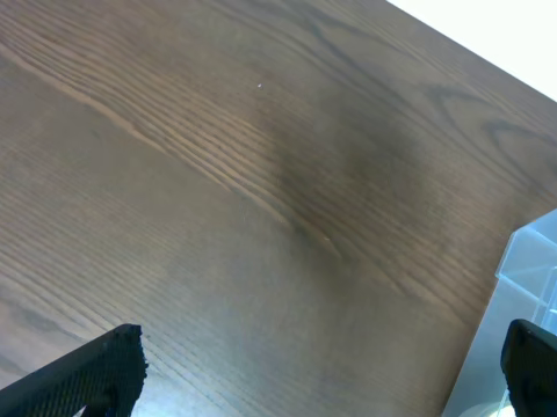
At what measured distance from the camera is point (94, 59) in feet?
1.442

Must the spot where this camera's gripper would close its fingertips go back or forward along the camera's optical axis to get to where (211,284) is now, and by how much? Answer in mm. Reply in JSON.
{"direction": "forward", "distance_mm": 284}

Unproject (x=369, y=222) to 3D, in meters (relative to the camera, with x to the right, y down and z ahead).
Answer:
(0.101, 0.016, 0.410)

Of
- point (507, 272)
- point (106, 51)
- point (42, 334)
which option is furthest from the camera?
point (106, 51)

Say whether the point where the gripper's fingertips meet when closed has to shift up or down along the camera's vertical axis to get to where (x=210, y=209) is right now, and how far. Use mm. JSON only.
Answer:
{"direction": "up", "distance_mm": 33}

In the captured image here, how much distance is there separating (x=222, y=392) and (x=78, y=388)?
0.308 metres

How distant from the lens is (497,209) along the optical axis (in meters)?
0.429

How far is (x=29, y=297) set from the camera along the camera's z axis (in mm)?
363

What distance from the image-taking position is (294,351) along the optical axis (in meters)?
0.366

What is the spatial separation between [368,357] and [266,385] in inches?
4.08

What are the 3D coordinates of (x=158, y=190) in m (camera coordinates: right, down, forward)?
(-0.122, -0.019, 0.401)

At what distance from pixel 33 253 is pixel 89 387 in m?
0.353

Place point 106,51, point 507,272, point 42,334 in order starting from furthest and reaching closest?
point 106,51 → point 507,272 → point 42,334

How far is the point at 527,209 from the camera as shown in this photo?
43.3 centimetres

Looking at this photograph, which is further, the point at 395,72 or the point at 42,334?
the point at 395,72

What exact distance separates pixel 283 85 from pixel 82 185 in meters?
0.244

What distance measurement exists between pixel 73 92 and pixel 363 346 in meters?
0.408

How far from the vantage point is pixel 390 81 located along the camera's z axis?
18.42 inches

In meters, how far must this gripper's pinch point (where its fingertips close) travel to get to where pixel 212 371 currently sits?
0.294

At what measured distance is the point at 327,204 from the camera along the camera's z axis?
1.353 feet

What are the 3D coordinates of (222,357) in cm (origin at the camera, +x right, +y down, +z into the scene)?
(-5.2, 14.0, 36.0)

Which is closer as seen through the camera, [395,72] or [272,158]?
[272,158]

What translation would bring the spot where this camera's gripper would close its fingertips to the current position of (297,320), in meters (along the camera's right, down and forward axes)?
(0.011, 0.078, 0.280)

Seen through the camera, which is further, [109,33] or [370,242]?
[109,33]

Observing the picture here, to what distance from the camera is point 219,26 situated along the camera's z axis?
1.537ft

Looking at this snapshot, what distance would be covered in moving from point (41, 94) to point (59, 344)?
0.847 feet

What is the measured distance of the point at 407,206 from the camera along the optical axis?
420 mm
